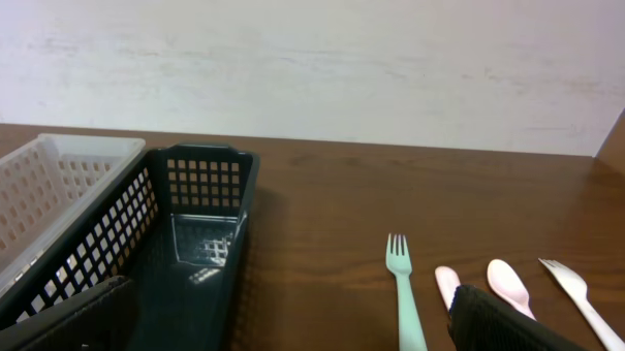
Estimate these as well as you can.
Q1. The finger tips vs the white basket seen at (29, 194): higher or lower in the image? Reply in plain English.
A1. The finger tips are lower in the image.

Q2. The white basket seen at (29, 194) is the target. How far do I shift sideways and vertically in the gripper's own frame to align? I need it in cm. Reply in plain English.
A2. Move the gripper 27.3 cm left and 8.1 cm down.

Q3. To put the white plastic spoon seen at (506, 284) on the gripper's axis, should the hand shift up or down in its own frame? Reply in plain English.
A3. Go down.

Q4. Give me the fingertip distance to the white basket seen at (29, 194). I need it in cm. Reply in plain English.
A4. About 36.8 cm straight-line.

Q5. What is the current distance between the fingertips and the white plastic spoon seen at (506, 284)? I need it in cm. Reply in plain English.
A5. Looks like 31.0 cm.

